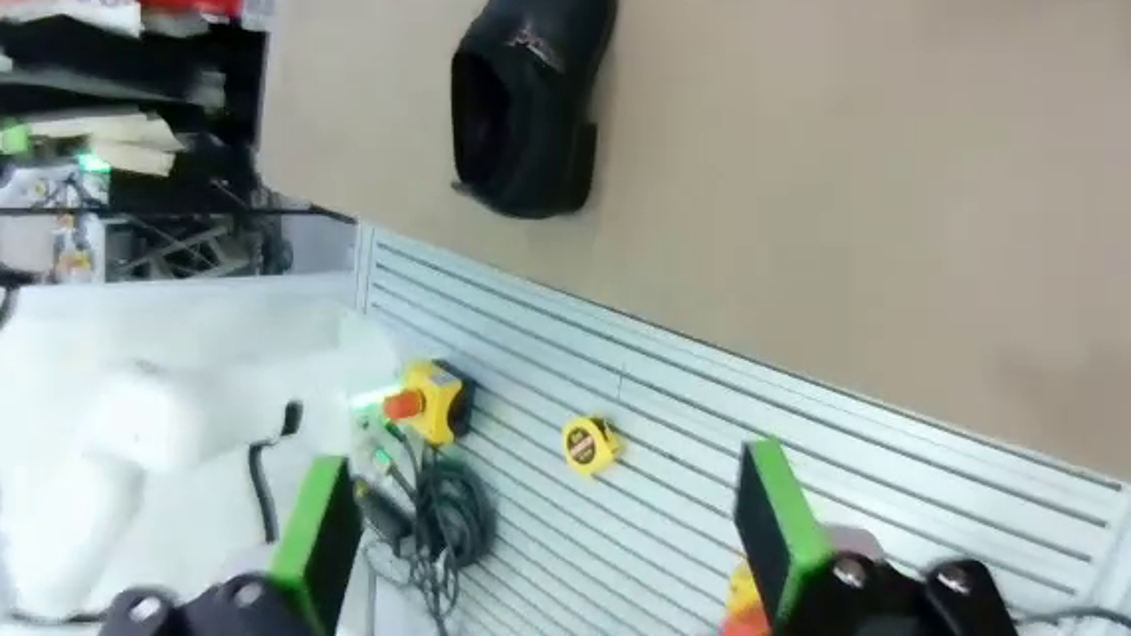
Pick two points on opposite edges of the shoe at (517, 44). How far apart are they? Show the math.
Real size ≈ 10.4 cm
Opposite edges: (463, 37), (601, 57)
Size in the image = √((601 - 463)² + (57 - 37)²) = 139 px
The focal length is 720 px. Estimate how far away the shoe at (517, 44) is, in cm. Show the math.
Depth = focal length × real size / size in the image = 720 × 10.4 / 139 = 53.9 cm
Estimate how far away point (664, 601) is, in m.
0.68
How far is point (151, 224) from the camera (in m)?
3.24
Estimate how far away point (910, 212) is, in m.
0.38
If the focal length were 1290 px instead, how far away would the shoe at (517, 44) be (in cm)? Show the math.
Depth = focal length × real size / size in the image = 1290 × 10.4 / 139 = 96.5 cm
